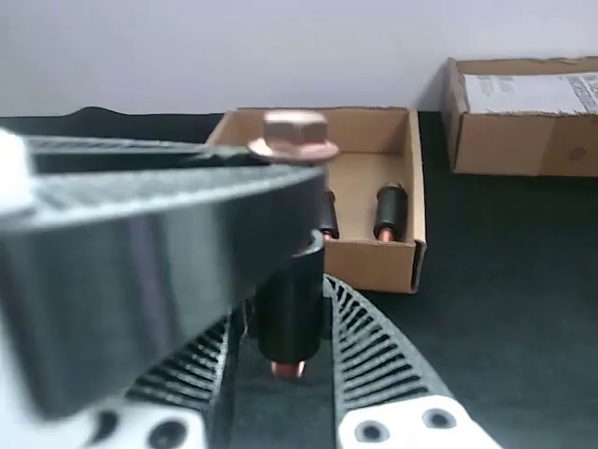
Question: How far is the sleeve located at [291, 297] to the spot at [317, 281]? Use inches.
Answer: 0.3 in.

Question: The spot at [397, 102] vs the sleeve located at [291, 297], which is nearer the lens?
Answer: The sleeve located at [291, 297].

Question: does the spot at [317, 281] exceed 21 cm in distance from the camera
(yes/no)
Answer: No.

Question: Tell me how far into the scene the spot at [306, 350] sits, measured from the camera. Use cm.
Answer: 12.2 cm.

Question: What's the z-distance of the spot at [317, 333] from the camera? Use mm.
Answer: 123 mm.

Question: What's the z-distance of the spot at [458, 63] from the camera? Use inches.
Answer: 14.7 in.

